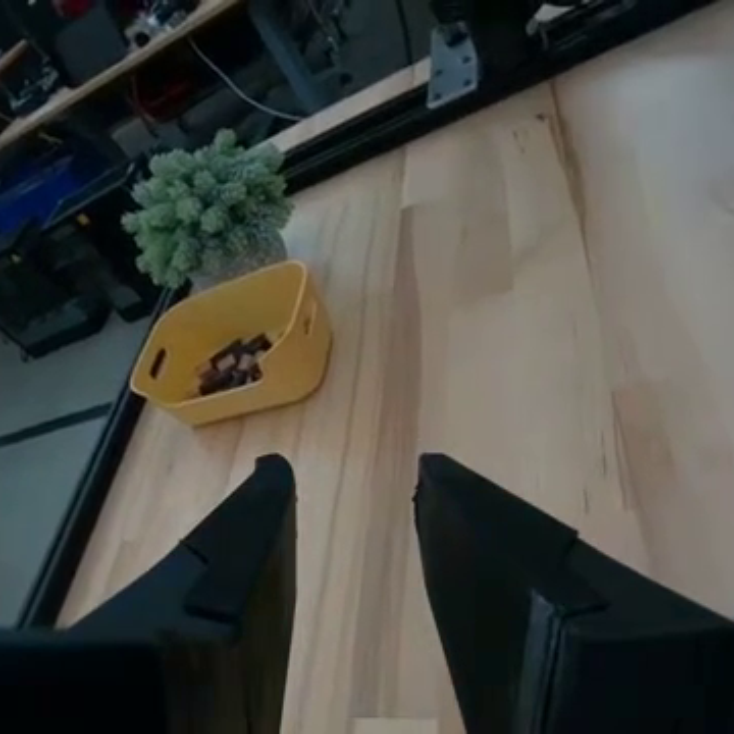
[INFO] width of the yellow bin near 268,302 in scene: 16.3 centimeters
